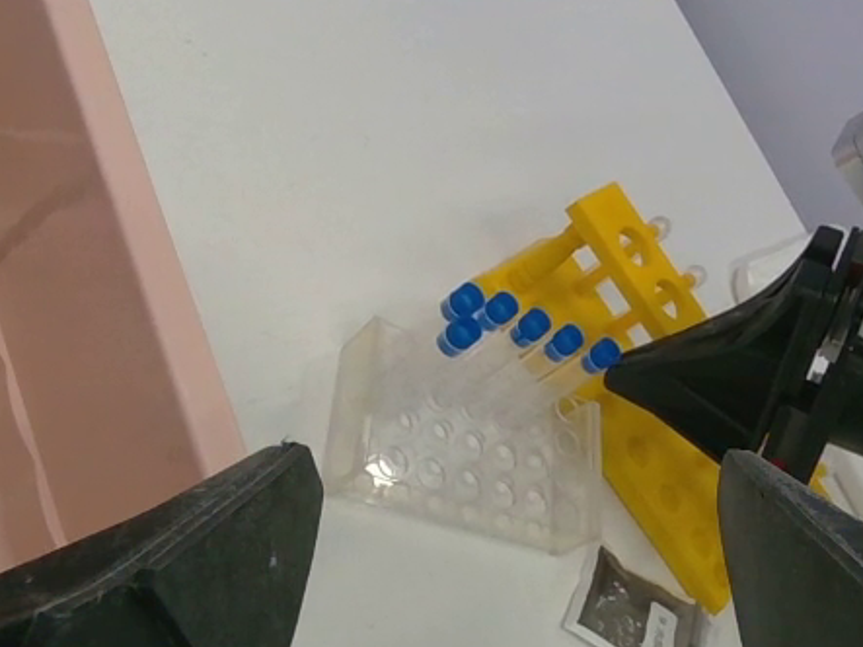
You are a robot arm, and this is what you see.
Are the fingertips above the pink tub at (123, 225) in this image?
no
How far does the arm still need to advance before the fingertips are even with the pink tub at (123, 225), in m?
0.072
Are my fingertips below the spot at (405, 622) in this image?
no
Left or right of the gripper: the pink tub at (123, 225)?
left
